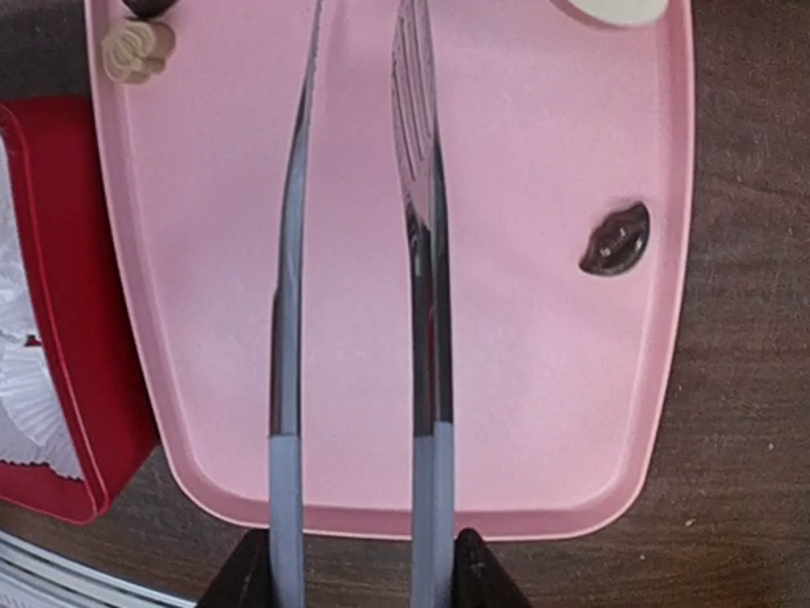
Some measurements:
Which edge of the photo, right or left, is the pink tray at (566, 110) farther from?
left
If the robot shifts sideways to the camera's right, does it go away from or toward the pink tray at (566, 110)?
toward
